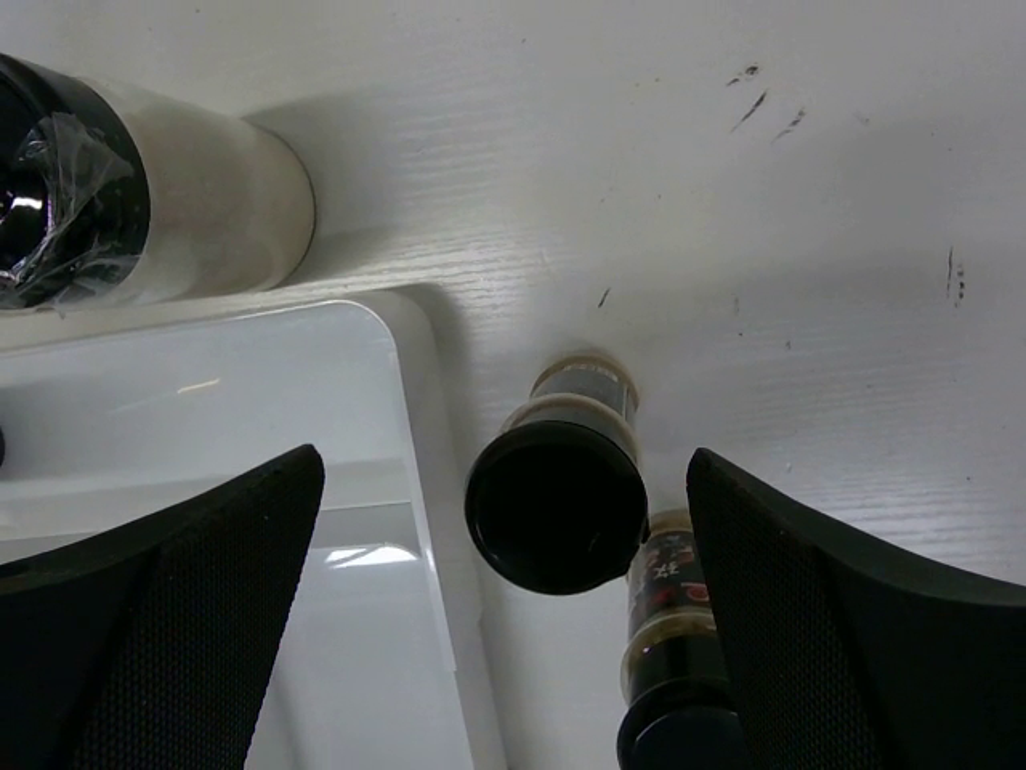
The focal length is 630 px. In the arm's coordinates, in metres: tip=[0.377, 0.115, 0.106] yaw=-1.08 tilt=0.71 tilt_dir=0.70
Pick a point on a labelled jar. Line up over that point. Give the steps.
Labelled jar: at (669, 634)
Where the gripper would land: (502, 461)
Gap right in the image ≈ 0.042 m
Gap up in the image ≈ -0.052 m
Image right, in the arm's axes = (cos(yaw), sin(yaw)) = (cos(-1.08), sin(-1.08)) = (0.471, -0.882)
Image up, in the arm's axes = (-sin(yaw), cos(yaw)) = (0.882, 0.471)
Move = gap right · image right + gap up · image up = 0.042 · (0.471, -0.882) + (-0.052) · (0.882, 0.471) = (-0.026, -0.062) m
Goal = tip + move = (0.377, 0.115) + (-0.026, -0.062) = (0.351, 0.053) m
Distance to move = √((-0.026)² + (-0.062)²) = 0.067 m
Already lined up (within 0.02 m)? 0.067 ≥ 0.02, so no
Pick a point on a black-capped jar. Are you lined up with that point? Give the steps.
Black-capped jar: at (557, 506)
Where the gripper would land: (502, 461)
Gap right in the image ≈ 0.015 m
Gap up in the image ≈ -0.007 m
Image right, in the arm's axes = (cos(yaw), sin(yaw)) = (cos(-1.08), sin(-1.08)) = (0.471, -0.882)
Image up, in the arm's axes = (-sin(yaw), cos(yaw)) = (0.882, 0.471)
Move = gap right · image right + gap up · image up = 0.015 · (0.471, -0.882) + (-0.007) · (0.882, 0.471) = (0.001, -0.017) m
Goal = tip + move = (0.377, 0.115) + (0.001, -0.017) = (0.378, 0.098) m
Distance to move = √(0.001² + (-0.017)²) = 0.017 m
Lined up (within 0.02 m)? 0.017 < 0.02, so yes
